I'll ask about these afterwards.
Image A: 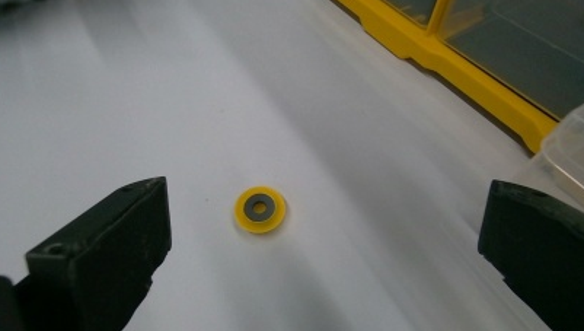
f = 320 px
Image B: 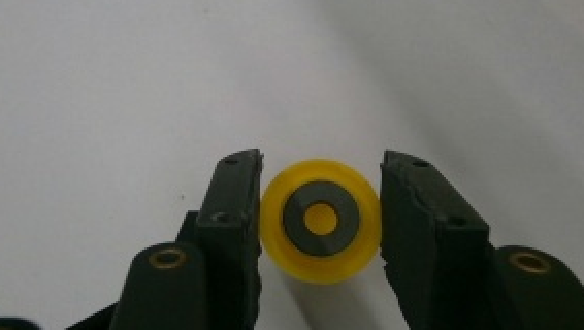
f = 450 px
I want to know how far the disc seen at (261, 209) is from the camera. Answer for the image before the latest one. 18.8 cm
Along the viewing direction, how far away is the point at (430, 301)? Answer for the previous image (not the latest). 16.0 cm
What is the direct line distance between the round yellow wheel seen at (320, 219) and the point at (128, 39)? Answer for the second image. 11.3 cm
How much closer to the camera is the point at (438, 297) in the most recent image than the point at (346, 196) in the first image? 12.1 cm
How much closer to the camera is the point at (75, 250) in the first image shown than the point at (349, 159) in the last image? 8.7 cm
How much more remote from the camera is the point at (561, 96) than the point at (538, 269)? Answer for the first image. 11.3 cm
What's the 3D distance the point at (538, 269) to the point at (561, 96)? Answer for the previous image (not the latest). 16.5 cm
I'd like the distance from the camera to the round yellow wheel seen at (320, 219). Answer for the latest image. 8.7 cm
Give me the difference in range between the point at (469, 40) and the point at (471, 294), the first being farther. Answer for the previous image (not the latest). 5.6 cm
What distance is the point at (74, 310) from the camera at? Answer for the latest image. 12.5 cm
